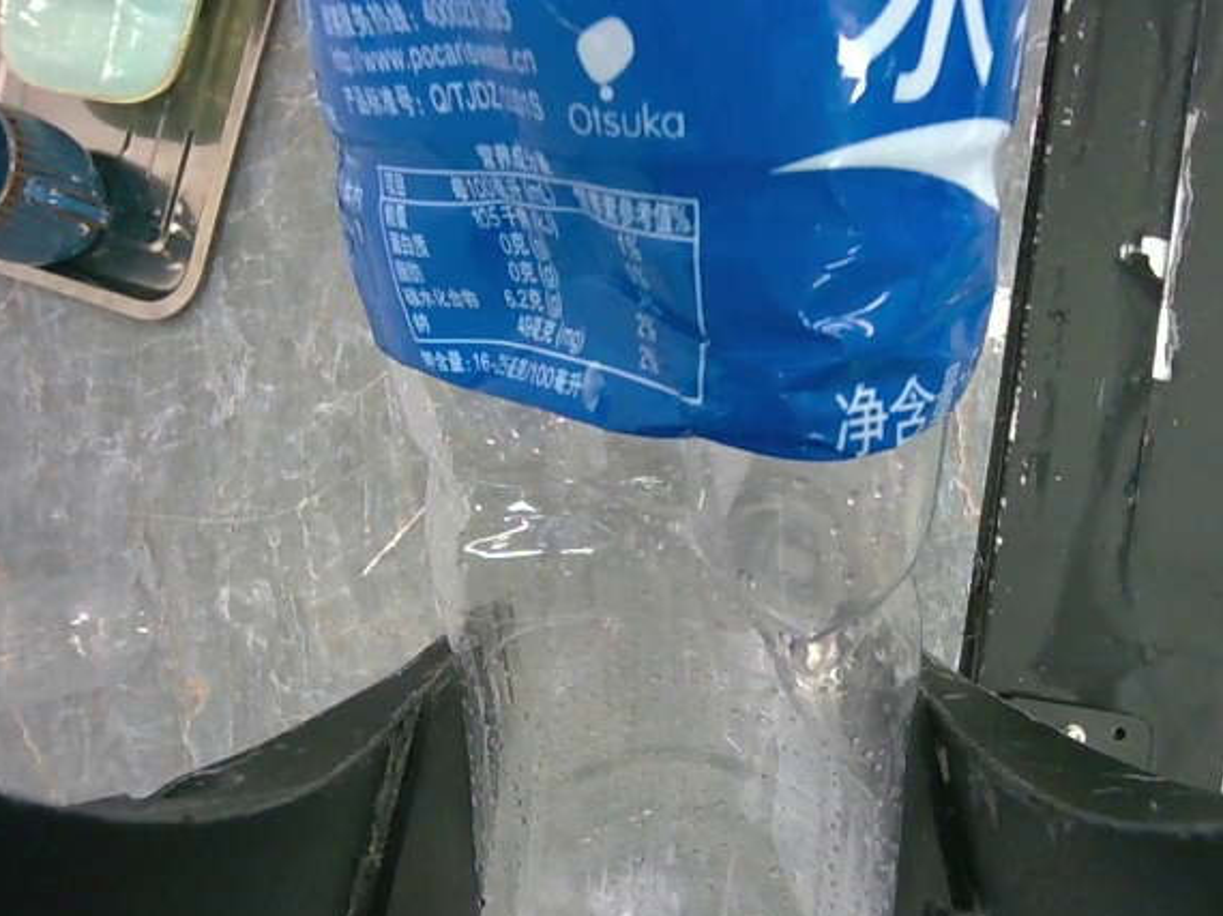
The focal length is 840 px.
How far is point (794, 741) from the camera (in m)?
0.102
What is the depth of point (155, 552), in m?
0.516
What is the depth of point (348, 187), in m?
0.078
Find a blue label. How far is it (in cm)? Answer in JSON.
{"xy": [706, 219], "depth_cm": 5.9}
